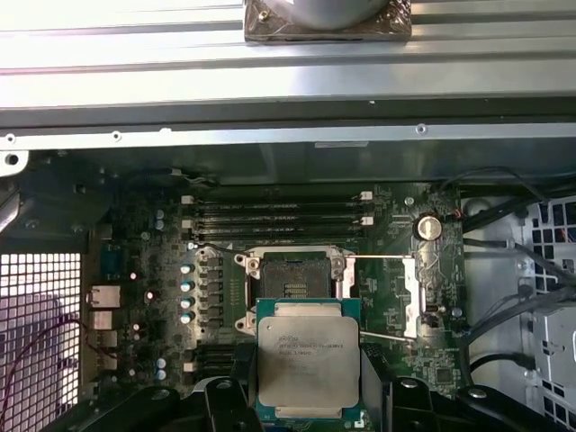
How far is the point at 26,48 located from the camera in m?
0.346

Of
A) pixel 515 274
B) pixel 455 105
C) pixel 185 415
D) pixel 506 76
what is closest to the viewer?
pixel 185 415

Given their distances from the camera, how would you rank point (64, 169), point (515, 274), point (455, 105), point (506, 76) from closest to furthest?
1. point (455, 105)
2. point (64, 169)
3. point (515, 274)
4. point (506, 76)

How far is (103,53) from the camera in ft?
1.126

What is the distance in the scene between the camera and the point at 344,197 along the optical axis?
304 millimetres

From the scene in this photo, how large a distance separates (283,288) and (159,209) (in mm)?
127

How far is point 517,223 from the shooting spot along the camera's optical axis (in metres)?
0.320

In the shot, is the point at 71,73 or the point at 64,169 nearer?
the point at 64,169

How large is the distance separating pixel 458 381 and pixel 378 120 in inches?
9.61

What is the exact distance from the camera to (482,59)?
336 millimetres

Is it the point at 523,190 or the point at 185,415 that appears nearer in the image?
the point at 185,415

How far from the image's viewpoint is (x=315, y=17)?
12.65 inches

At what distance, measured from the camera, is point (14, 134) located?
6.43 inches

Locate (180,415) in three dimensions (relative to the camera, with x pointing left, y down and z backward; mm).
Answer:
(30, 56, -102)

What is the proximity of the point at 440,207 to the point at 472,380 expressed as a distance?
152 mm

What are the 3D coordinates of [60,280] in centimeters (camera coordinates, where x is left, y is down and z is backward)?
(15.7, 4.2, -24.7)

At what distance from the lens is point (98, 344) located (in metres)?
0.285

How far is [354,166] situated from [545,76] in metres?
0.232

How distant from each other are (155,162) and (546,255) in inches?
12.26

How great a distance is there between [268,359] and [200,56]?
296mm

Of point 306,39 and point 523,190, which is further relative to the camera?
point 306,39

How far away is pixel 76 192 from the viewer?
223 mm

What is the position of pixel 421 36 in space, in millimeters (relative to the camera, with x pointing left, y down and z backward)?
(-130, -176, -340)
